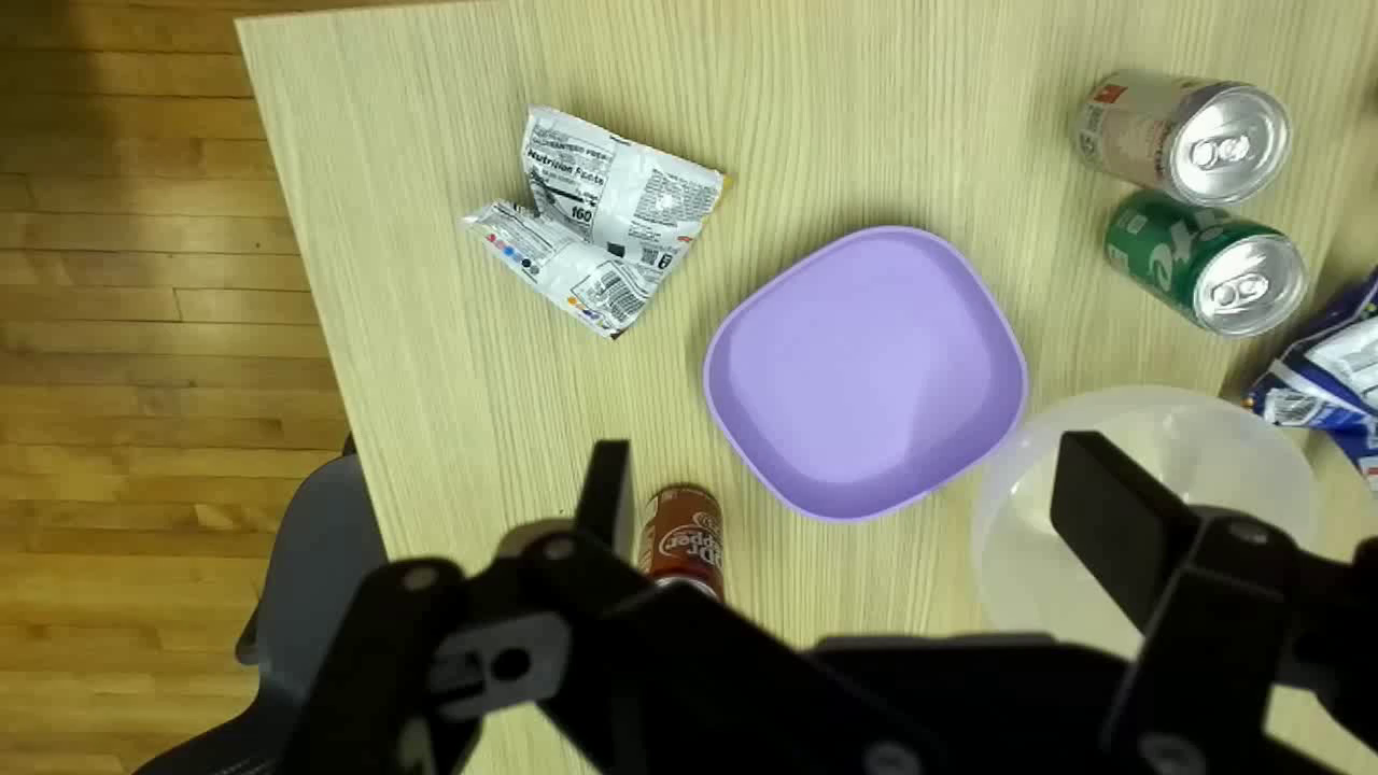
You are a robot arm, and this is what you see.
How far are the shallow purple plate at pixel x=863, y=364 and the red Dr Pepper can at pixel x=682, y=534 from each other? -> It's about 16.3 cm.
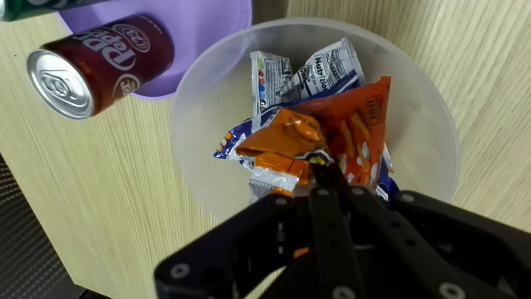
How far are the green Sprite can at pixel x=17, y=13 and the Dr Pepper can at pixel x=89, y=67 from each other? -> It's about 5.5 cm.
